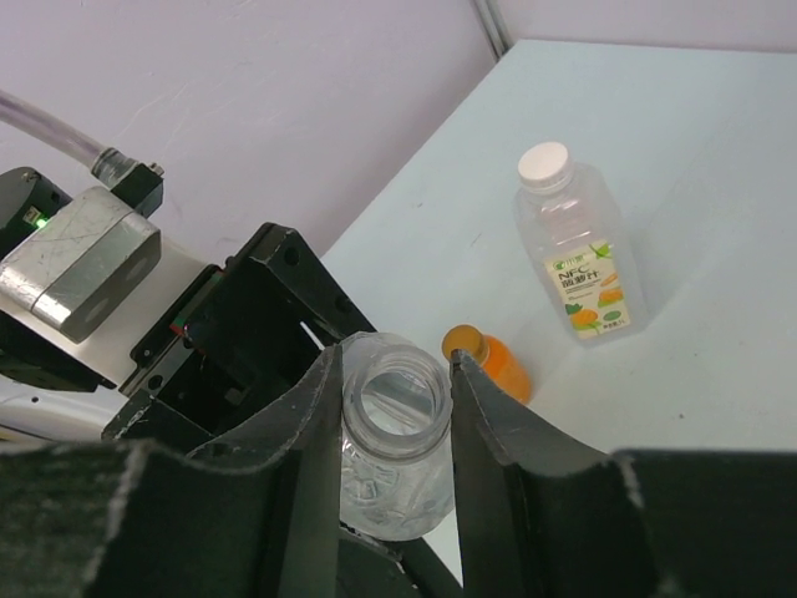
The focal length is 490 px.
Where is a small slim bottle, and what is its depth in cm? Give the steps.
Location: (568, 217)
Opposite edges: (530, 257), (621, 226)
Size in the image = √((621 - 530)² + (257 - 226)²) = 96 px
True size ≈ 7.6 cm
Depth = focal length × true size / size in the image = 490 × 7.6 / 96 = 38.8 cm
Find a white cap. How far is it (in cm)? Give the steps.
Location: (546, 168)
Opposite edges: (522, 180), (569, 157)
Size in the image = √((569 - 522)² + (180 - 157)²) = 52 px
True size ≈ 3.6 cm
Depth = focal length × true size / size in the image = 490 × 3.6 / 52 = 33.9 cm
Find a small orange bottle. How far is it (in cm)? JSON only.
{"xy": [491, 354], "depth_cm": 45.4}
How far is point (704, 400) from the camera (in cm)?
42.9
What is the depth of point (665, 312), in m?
0.488
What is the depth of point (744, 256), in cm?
47.7
